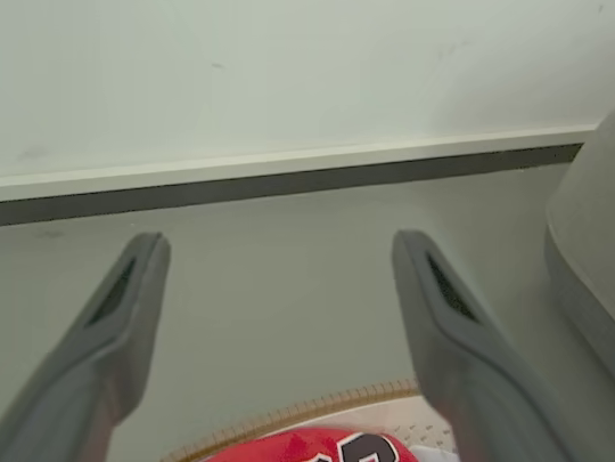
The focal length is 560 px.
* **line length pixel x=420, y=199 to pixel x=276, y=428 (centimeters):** 48.2
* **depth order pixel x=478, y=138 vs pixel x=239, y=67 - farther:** pixel x=478, y=138
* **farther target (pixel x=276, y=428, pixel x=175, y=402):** pixel x=175, y=402
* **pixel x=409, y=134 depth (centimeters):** 74.5
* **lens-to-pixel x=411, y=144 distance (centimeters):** 75.1
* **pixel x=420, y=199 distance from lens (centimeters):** 78.6
